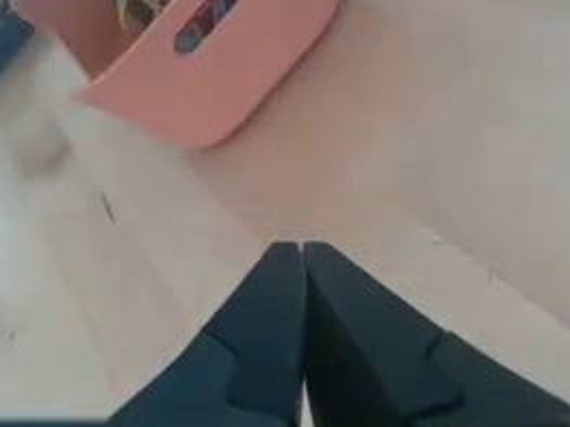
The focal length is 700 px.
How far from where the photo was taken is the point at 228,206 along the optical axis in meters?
0.329

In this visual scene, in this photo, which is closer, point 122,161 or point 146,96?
point 146,96

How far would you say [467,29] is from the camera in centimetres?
29.3

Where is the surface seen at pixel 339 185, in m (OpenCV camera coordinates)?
(0.022, -0.012, 0.293)

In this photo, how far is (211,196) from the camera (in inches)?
13.41

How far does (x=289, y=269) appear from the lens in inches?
3.67

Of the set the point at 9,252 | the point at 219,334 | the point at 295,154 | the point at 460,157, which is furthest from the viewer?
the point at 9,252

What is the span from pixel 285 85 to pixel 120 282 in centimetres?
12.8

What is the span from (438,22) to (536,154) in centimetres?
8.8

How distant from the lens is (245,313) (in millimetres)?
79

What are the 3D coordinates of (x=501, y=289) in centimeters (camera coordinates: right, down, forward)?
(6.8, 2.3, 22.9)

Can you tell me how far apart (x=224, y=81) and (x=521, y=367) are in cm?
18.0

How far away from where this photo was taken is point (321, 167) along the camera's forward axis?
11.98 inches

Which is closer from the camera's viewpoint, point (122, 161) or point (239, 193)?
point (239, 193)

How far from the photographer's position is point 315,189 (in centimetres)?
30.1

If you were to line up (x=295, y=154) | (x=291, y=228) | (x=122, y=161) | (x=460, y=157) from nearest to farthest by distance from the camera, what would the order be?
1. (x=460, y=157)
2. (x=291, y=228)
3. (x=295, y=154)
4. (x=122, y=161)

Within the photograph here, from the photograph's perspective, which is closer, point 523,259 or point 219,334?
point 219,334

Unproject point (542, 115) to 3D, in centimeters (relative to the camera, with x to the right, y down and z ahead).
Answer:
(9.0, -3.5, 25.0)

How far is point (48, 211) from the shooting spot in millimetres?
430

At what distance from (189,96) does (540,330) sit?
17.9 cm

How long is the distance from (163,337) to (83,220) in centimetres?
12.0

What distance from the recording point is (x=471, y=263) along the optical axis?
0.240 meters

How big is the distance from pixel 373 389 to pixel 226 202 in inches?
10.29
